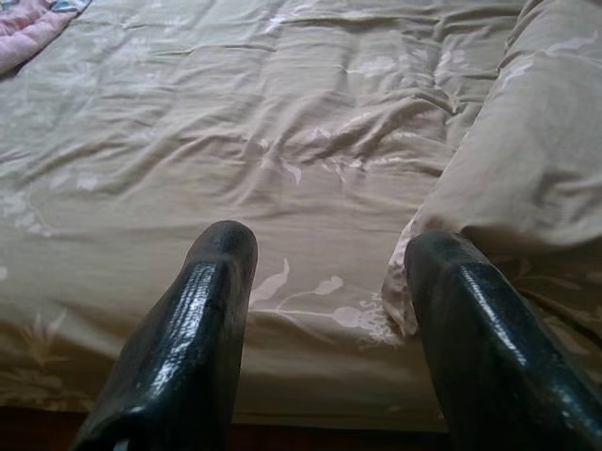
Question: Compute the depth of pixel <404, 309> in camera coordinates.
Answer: 35.7 cm

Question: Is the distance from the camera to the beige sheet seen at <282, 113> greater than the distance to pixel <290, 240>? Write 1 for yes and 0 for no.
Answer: 1

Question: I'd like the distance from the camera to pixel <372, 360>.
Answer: 37.2 cm

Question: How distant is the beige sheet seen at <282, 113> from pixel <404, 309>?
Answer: 34.5 cm

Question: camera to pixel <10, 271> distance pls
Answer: 43.5 cm

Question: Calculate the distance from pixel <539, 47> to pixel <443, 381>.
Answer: 54.0 cm

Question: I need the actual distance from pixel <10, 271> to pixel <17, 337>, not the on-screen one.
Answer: 7.8 cm

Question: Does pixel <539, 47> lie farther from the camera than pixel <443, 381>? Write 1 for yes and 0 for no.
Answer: 1

